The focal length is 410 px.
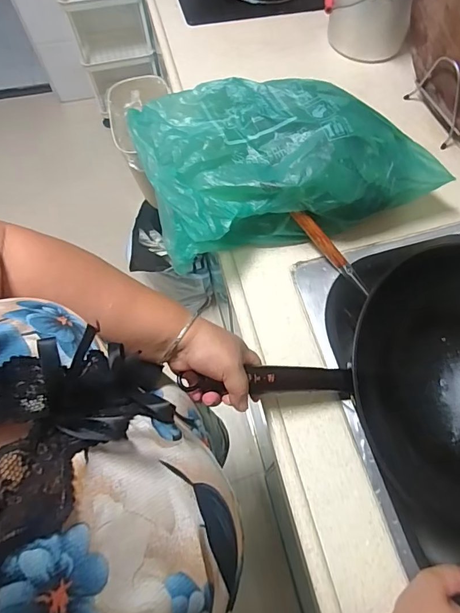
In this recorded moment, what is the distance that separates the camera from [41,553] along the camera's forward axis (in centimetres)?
21.3

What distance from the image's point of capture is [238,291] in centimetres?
60.4

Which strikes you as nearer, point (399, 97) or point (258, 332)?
point (258, 332)

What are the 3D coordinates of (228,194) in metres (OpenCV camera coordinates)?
(0.001, -0.161, 0.548)

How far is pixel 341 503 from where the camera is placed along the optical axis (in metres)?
0.501

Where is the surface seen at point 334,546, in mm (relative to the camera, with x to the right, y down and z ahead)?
(118, 248, 487)

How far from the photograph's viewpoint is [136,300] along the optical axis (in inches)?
16.93

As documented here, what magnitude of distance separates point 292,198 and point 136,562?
42.7cm

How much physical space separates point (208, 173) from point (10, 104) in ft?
7.600

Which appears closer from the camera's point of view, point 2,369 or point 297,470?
point 2,369

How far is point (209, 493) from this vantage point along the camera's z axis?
31.1cm

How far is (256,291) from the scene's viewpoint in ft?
1.984

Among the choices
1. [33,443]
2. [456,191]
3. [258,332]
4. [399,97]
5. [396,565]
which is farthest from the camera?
[399,97]

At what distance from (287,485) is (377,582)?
12.4cm

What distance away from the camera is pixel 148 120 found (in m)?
0.568

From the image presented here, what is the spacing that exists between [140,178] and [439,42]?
2.641 feet

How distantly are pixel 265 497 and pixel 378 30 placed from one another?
4.204ft

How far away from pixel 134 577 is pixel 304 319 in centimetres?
39.5

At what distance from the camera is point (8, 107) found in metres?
2.270

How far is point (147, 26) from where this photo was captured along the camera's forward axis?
1615 mm

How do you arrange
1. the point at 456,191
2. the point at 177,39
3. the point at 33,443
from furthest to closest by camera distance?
the point at 177,39 > the point at 456,191 > the point at 33,443

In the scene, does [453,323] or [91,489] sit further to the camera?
[453,323]

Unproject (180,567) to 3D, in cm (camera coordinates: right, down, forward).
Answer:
(-2.4, 14.0, 26.6)
